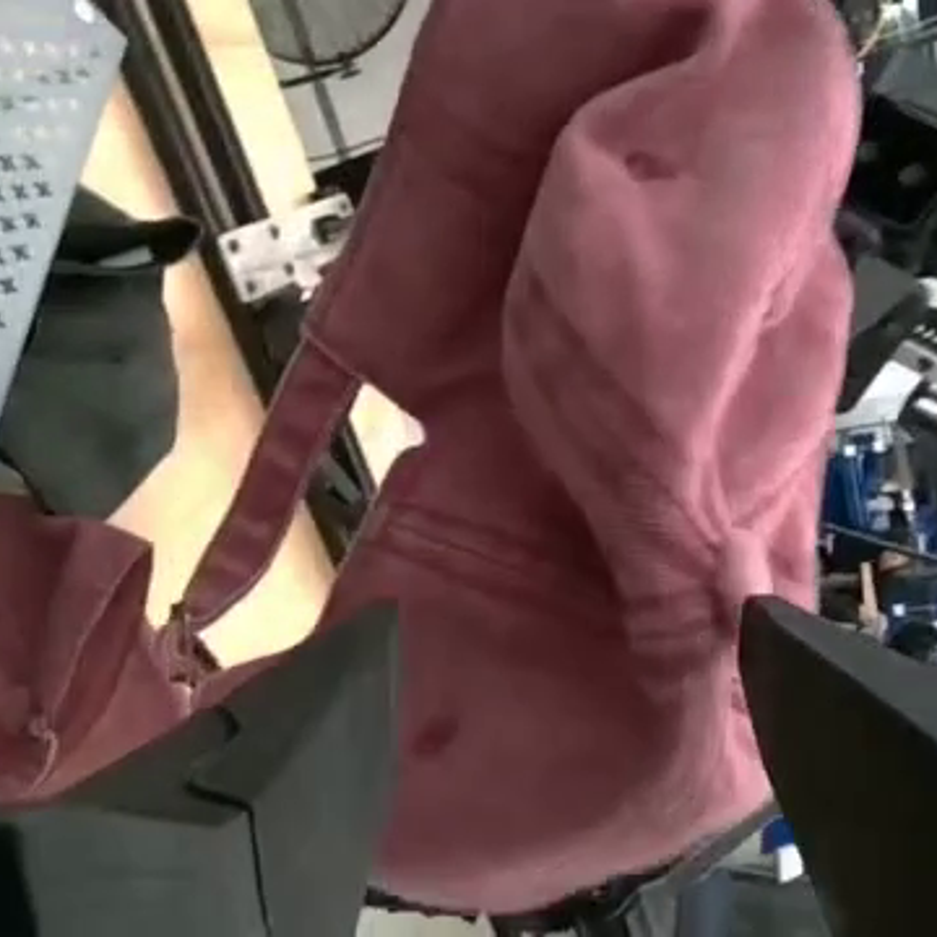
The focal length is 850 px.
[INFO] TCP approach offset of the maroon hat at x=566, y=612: 2.1cm
